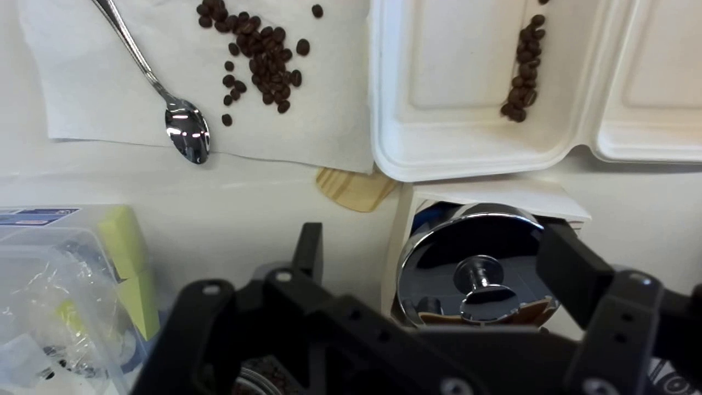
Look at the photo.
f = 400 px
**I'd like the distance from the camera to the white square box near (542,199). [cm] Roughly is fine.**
The camera is 31 centimeters from the white square box near (542,199).

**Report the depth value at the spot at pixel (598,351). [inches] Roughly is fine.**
Close to 3 inches.

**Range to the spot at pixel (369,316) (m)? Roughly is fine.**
The spot at pixel (369,316) sits about 0.09 meters away.

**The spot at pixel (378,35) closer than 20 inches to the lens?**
yes

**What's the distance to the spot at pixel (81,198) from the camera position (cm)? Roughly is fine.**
Estimated at 37 centimeters.

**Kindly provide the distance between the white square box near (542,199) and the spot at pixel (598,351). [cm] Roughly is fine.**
They're about 25 centimeters apart.

